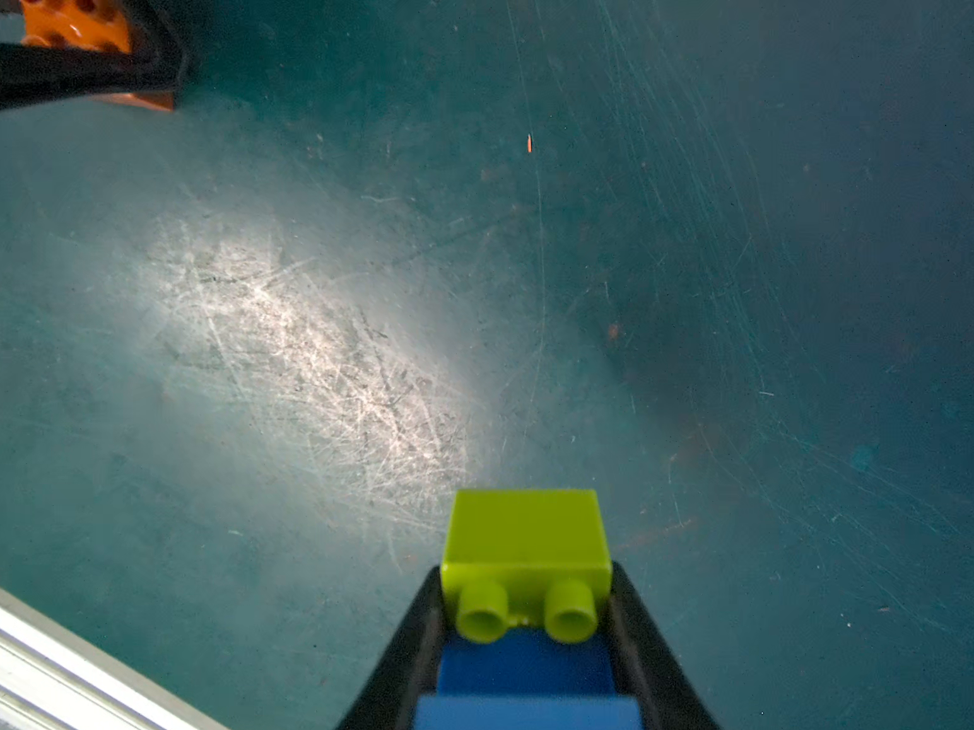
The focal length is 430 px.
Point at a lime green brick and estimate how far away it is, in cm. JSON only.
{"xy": [527, 568], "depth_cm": 7.9}
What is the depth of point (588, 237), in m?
0.178
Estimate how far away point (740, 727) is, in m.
0.249
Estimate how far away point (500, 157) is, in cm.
16.8
